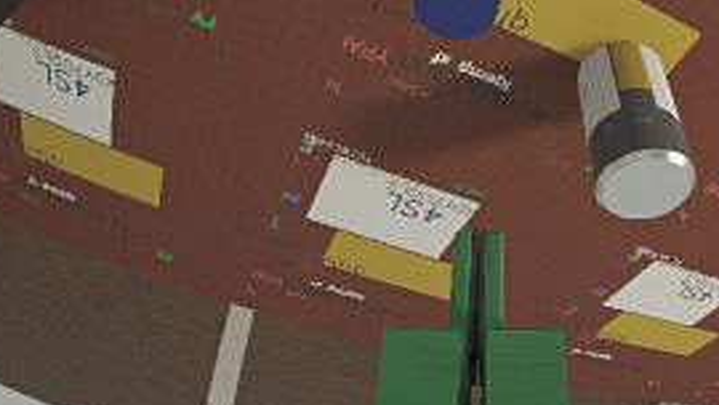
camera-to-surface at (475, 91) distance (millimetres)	476
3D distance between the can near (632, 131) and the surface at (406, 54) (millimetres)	183
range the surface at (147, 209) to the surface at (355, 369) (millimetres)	2060
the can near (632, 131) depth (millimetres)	353
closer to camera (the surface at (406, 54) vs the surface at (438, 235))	surface at (406, 54)
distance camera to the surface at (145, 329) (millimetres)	2634
